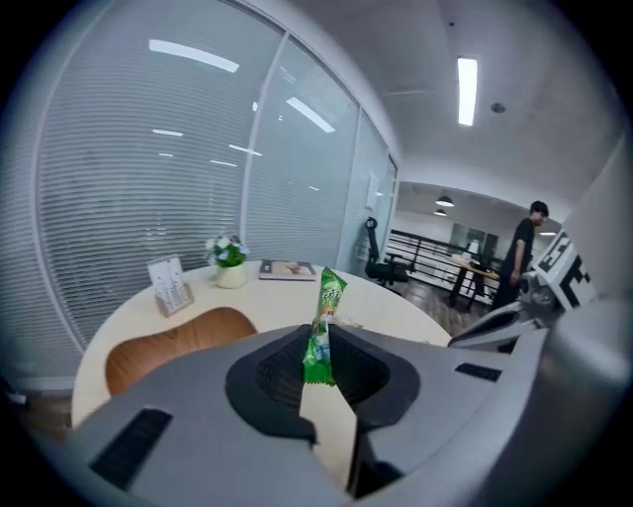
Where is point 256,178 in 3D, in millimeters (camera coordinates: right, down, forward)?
(-342, -428, 761)

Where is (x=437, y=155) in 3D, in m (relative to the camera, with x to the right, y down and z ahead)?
(2.529, -2.058, 2.276)

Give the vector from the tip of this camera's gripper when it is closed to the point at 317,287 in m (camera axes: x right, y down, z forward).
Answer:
(-0.004, 0.080, 0.470)

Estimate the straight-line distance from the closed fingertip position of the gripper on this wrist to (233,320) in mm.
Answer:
210

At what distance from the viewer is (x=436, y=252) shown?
2787mm

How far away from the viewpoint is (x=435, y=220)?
308.5 cm

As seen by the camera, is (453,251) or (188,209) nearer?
(188,209)

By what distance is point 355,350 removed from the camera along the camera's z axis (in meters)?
0.071

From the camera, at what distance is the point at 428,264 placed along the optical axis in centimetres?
291.5

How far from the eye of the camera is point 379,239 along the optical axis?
9.165ft

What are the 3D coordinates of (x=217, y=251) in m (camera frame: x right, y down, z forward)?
(-0.308, -0.009, 0.411)

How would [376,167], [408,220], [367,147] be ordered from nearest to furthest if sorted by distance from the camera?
[367,147] → [376,167] → [408,220]

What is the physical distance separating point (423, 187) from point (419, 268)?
6.404 ft

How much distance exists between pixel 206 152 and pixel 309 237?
908 mm

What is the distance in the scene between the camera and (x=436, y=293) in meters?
2.392

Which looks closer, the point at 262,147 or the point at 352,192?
the point at 262,147

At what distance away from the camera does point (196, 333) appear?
210 millimetres

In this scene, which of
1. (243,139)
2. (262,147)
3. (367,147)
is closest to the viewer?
(243,139)

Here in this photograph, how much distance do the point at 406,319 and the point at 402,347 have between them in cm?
47.6

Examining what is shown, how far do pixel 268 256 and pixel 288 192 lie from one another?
1.489 feet

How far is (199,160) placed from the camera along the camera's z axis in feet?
1.716

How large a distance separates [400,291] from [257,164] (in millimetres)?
2615

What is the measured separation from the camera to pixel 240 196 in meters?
0.734

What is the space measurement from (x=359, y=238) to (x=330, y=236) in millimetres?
699

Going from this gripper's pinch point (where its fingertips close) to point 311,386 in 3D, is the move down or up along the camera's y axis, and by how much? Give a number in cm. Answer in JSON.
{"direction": "down", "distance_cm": 17.7}

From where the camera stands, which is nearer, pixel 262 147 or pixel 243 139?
pixel 243 139

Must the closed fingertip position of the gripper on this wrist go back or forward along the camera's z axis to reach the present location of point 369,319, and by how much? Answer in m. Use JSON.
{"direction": "forward", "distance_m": 0.309}
